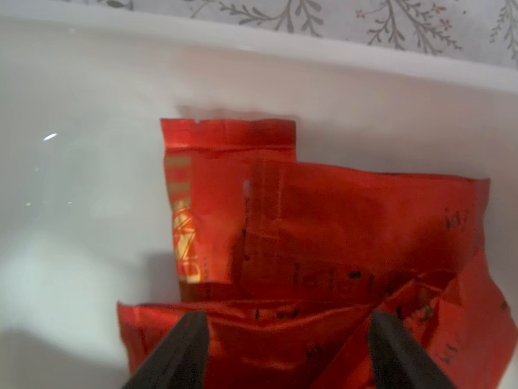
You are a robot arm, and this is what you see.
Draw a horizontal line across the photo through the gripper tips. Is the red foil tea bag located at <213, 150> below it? no
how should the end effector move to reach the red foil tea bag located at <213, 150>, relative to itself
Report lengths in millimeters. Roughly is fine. left by 31 mm; up by 40 mm; forward by 45 mm
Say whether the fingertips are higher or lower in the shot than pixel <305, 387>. higher
